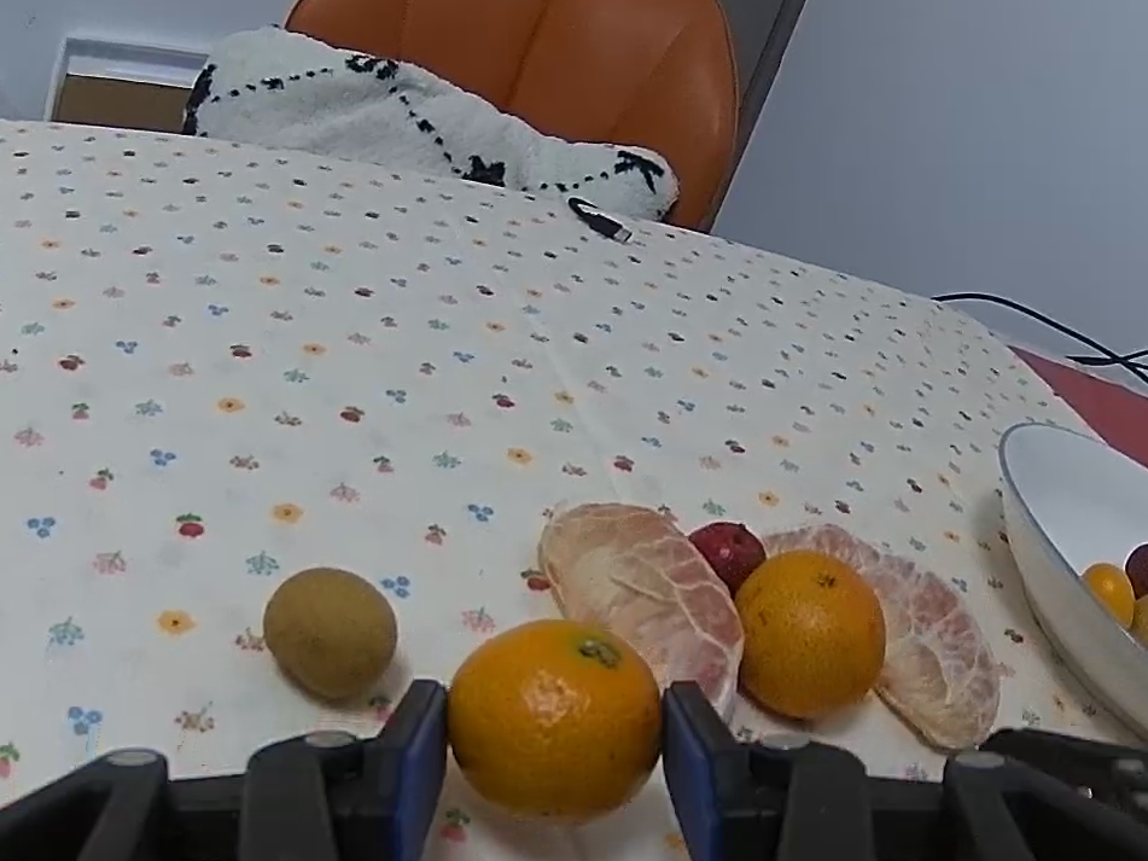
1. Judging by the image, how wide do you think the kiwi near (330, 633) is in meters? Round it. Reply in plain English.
My estimate is 0.03 meters.
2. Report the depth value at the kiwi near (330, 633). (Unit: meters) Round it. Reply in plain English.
The camera is 0.17 meters from the kiwi near (330, 633).
